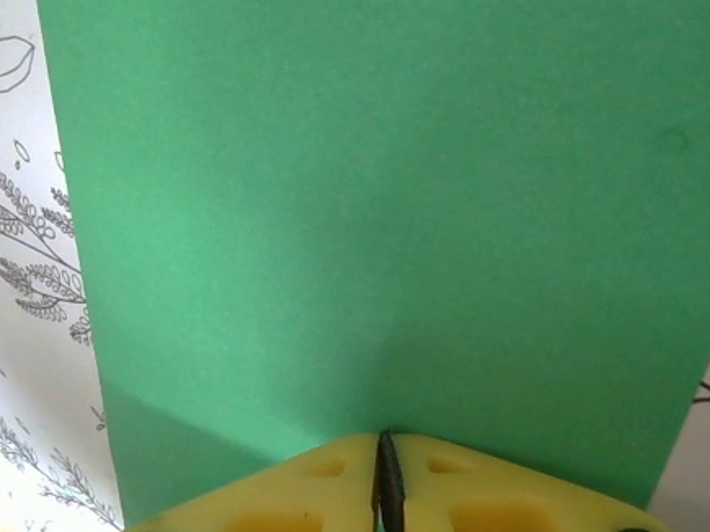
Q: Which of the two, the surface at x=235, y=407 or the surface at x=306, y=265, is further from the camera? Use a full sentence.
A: In terms of distance to the camera, between the surface at x=235, y=407 and the surface at x=306, y=265 the larger belongs to the surface at x=235, y=407.
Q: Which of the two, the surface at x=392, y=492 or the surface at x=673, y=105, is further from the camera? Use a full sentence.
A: In terms of distance to the camera, between the surface at x=392, y=492 and the surface at x=673, y=105 the larger belongs to the surface at x=392, y=492.
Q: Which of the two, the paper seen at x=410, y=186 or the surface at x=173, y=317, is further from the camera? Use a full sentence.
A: In terms of distance to the camera, between the paper seen at x=410, y=186 and the surface at x=173, y=317 the larger belongs to the surface at x=173, y=317.
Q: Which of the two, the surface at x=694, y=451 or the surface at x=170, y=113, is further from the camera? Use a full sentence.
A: In terms of distance to the camera, between the surface at x=694, y=451 and the surface at x=170, y=113 the larger belongs to the surface at x=170, y=113.
